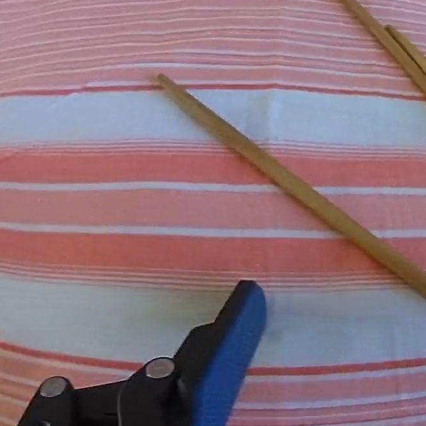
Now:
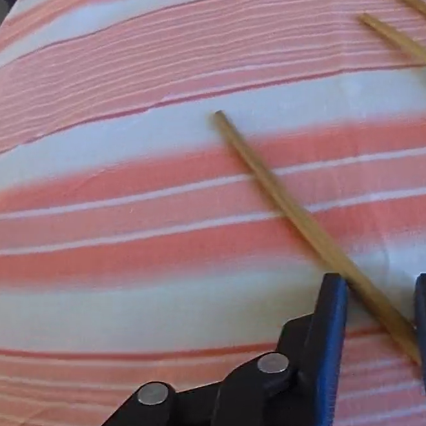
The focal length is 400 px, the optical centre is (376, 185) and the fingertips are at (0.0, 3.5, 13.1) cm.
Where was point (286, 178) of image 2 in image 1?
[190, 194]
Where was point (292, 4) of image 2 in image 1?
[241, 0]
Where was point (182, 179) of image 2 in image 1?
[90, 175]
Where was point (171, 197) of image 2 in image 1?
[78, 193]
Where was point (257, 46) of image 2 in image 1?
[192, 42]
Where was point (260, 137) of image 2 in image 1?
[171, 145]
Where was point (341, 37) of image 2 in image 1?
[281, 46]
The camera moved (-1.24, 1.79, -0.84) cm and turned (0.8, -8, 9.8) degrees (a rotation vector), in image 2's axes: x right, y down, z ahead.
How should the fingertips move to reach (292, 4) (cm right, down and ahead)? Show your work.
Match in image 1: (241, 0)
Lens distortion: large, but it mostly cancels out here
Without the rotation = (241, 0) rotated by (-0.8, 8, -9.8) degrees = (274, 34)
Shift in y = 34 - 4 = 30 px
Pixels from centre = 34 - 185 = -151 px
Depth = (focal length × move down - pixels from centre × move ahead) / shift = (400 × 1.79 - (-151) × (-0.84)) / 30 = (716 - 126.84) / 30 = 589.16 / 30 = 19.6 cm
Right of the camera ≈ -4.6 cm
Down from the camera ≈ -9.8 cm
From the fingertips = (right, down, depth) - fingertips = (-4.6, -9.8, 19.6) - (0.0, 3.5, 13.1) = (-4.6, -13.3, 6.5) cm
Would the fingertips close on that exact spot? no
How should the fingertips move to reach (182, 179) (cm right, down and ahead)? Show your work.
Match in image 1: (90, 175)
Lens distortion: too large to triangulate
Depth ≈ 14.5 cm
Right of the camera ≈ -7.7 cm
Down from the camera ≈ -0.3 cm
From the fingertips = (right, down, depth) - fingertips = (-7.7, -0.3, 14.5) - (0.0, 3.5, 13.1) = (-7.7, -3.8, 1.4) cm
Would the fingertips close on that exact spot? no
